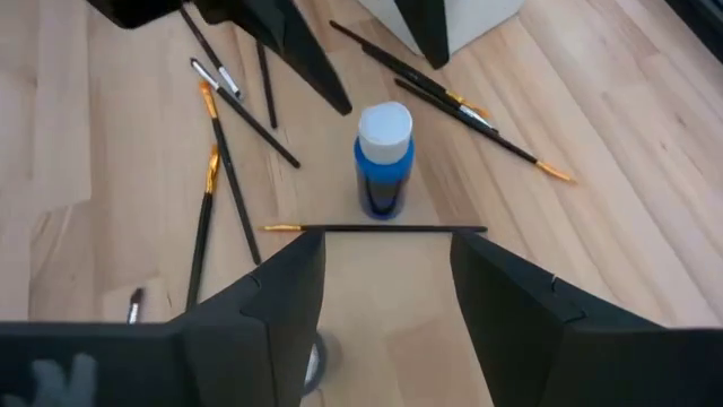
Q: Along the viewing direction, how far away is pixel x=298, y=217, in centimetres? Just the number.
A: 27.0
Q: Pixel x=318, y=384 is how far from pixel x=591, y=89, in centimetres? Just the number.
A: 31.0
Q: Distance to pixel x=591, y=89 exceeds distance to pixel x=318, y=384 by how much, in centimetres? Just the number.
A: 7.6
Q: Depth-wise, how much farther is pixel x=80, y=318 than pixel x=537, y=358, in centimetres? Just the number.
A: 18.6
